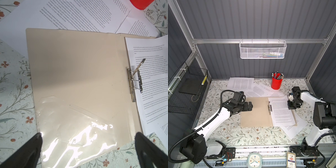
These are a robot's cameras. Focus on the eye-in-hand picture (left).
### Within 4 cm, is the end effector aimed at the tan folder near <77, 69>? (yes/no)
Yes.

### What's the distance to the tan folder near <77, 69> from the camera position (centimeters)? Just the number.
23.8

